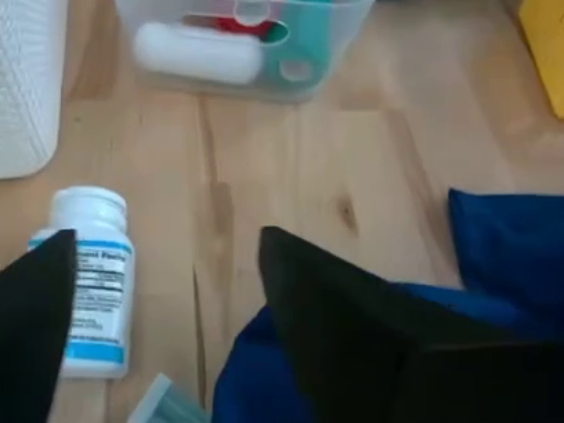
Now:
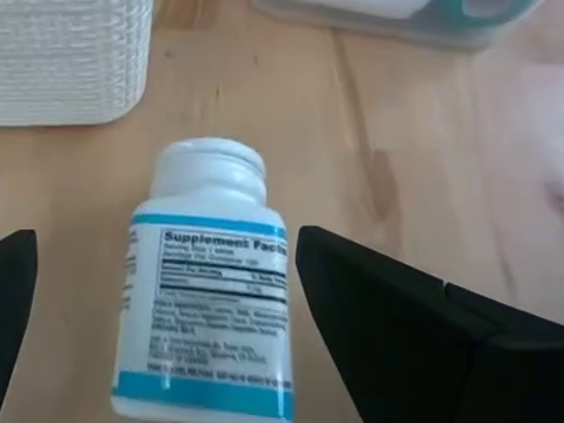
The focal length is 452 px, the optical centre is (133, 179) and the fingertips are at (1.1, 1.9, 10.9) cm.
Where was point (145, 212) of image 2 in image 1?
[36, 238]
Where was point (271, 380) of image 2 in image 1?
[105, 339]
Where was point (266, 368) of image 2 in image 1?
[102, 331]
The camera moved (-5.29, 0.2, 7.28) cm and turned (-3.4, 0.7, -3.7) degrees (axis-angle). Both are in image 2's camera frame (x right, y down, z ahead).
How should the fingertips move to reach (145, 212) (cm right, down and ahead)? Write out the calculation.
Same point in image 1: (36, 238)
Lens distortion: small
Corrected for the turn = (36, 238) rotated by (3.4, -0.7, 3.7) degrees = (28, 205)
Parallax in x = 28 - 145 = -117 px
Pixels from centre = 28 - 133 = -105 px
Depth = (focal length * move right - pixels from centre * move ahead) / parallax = (452 * (-5.29) - (-105) * 7.28) / (-117) = (-2391.08 - (-764.4)) / (-117) = -1626.68 / (-117) = 13.9 cm
Right of the camera = (x - centre x) * depth / focal length = (145 - 133) * 13.9 / 452 = 0.4 cm
Down from the camera = (y - centre y) * depth / focal length = (212 - 179) * 13.9 / 452 = 1.0 cm
Offset = (right, down, depth) - fingertips = (0.4, 1.0, 13.9) - (1.1, 1.9, 10.9) = (-0.7, -0.9, 3.0) cm
Is that point where the fingertips would close? no
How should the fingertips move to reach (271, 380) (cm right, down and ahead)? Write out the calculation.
Same point in image 1: (105, 339)
Lens distortion: small
Corrected for the turn = (105, 339) rotated by (3.4, -0.7, 3.7) degrees = (91, 307)
Parallax in x = 91 - 271 = -180 px
Pixels from centre = 91 - 133 = -42 px
Depth = (focal length * move right - pixels from centre * move ahead) / parallax = (452 * (-5.29) - (-42) * 7.28) / (-180) = (-2391.08 - (-305.76)) / (-180) = -2085.32 / (-180) = 11.6 cm
Right of the camera = (x - centre x) * depth / focal length = (271 - 133) * 11.6 / 452 = 3.5 cm
Down from the camera = (y - centre y) * depth / focal length = (380 - 179) * 11.6 / 452 = 5.2 cm
Offset = (right, down, depth) - fingertips = (3.5, 5.2, 11.6) - (1.1, 1.9, 10.9) = (2.4, 3.3, 0.7) cm
Is that point where the fingertips would close? no
